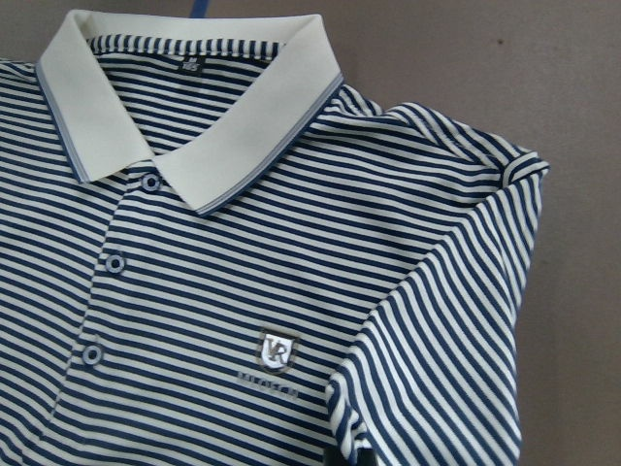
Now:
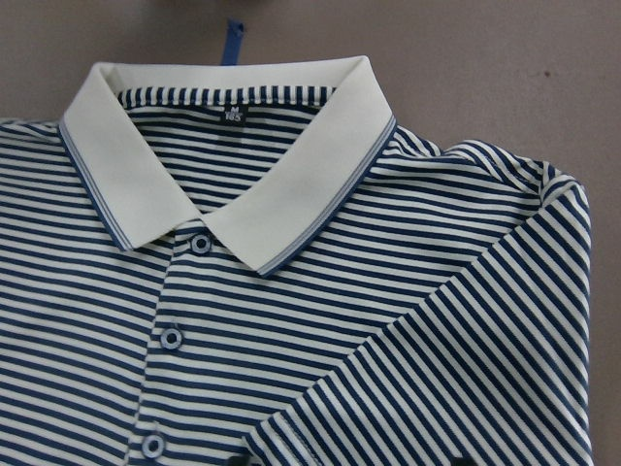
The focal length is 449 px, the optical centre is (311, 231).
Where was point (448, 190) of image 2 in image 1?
[383, 150]
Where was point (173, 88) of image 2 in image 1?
[139, 37]
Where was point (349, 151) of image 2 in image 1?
[293, 106]
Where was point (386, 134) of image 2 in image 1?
[330, 92]
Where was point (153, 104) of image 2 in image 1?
[121, 51]
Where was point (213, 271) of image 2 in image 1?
[159, 208]
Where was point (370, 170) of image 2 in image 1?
[310, 125]
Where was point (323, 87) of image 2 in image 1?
[275, 43]
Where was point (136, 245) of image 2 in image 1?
[93, 178]
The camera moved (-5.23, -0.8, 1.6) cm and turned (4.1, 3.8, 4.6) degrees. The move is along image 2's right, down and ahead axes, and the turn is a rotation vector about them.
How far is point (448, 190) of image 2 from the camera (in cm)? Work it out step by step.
Match in image 1: (383, 150)
Lens distortion: small
Corrected for the turn = (383, 150) rotated by (-4.1, -3.8, -4.6) degrees = (347, 179)
Shift in x = 347 - 448 = -101 px
Pixels from centre = 347 - 311 = 36 px
Depth = (focal length * move right - pixels from centre * move ahead) / shift = (449 * (-5.23) - 36 * 1.6) / (-101) = (-2348.27 - 57.6) / (-101) = -2405.87 / (-101) = 23.8 cm
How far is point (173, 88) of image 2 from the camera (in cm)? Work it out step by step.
Match in image 1: (139, 37)
Lens distortion: small
Corrected for the turn = (139, 37) rotated by (-4.1, -3.8, -4.6) degrees = (95, 85)
Shift in x = 95 - 173 = -78 px
Pixels from centre = 95 - 311 = -216 px
Depth = (focal length * move right - pixels from centre * move ahead) / shift = (449 * (-5.23) - (-216) * 1.6) / (-78) = (-2348.27 - (-345.6)) / (-78) = -2002.67 / (-78) = 25.7 cm
